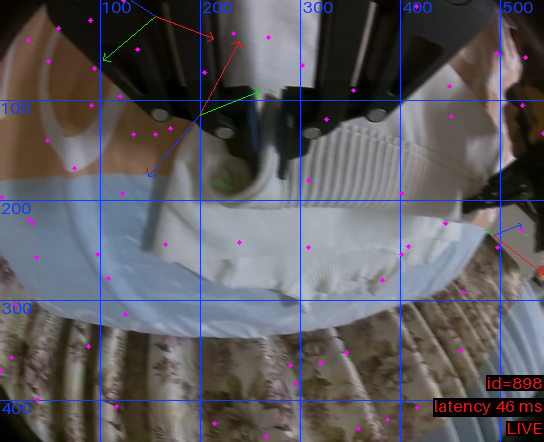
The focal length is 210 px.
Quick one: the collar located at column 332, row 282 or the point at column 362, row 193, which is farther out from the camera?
the collar located at column 332, row 282
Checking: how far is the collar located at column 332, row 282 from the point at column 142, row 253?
20.8 centimeters
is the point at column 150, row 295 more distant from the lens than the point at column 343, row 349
no
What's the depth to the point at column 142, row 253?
16.2 centimeters
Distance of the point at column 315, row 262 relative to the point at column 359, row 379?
45.4 centimeters
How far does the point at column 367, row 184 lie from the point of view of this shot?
13.3 centimeters
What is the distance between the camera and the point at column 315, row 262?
21.2 centimeters
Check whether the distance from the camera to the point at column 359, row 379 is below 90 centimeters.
yes
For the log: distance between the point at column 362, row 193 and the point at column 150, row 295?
22.6 centimeters
